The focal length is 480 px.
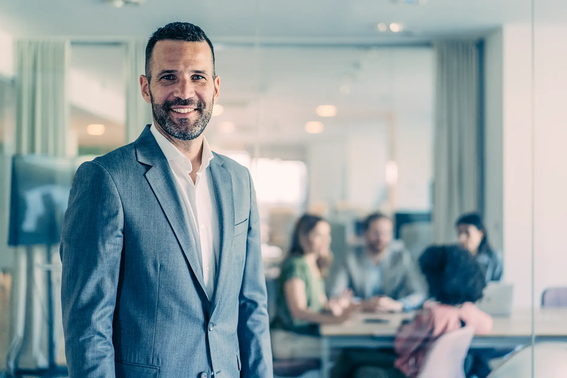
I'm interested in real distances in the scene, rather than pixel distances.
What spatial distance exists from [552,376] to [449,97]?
1695mm

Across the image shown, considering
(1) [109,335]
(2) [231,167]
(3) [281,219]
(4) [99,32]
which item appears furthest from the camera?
(3) [281,219]

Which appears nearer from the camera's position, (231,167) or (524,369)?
(231,167)

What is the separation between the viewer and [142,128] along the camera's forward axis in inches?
90.9

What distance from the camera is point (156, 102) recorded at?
5.25 ft

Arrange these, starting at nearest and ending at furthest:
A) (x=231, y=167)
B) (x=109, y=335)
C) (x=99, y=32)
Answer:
(x=109, y=335), (x=231, y=167), (x=99, y=32)

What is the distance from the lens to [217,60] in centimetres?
238

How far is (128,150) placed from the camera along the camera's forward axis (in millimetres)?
1462

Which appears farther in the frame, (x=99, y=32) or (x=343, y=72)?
(x=343, y=72)

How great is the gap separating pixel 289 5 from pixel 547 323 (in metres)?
2.30

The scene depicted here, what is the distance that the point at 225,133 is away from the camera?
8.35ft

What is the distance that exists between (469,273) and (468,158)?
2.25ft

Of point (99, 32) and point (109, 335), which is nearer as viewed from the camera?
point (109, 335)

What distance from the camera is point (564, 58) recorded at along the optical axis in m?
2.74

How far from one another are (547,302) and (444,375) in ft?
2.40

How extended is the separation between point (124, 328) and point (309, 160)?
1.70 meters

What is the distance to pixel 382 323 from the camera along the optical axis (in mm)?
2971

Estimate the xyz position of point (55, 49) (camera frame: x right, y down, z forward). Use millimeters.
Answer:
(-1096, -669, 2316)

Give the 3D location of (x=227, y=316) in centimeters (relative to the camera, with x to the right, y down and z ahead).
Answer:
(-17, 39, 150)

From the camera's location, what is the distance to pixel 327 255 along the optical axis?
308 cm

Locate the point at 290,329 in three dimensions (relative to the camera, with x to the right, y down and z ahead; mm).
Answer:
(44, 852, 2932)

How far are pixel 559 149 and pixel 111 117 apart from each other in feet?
8.00

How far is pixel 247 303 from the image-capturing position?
1.60 meters
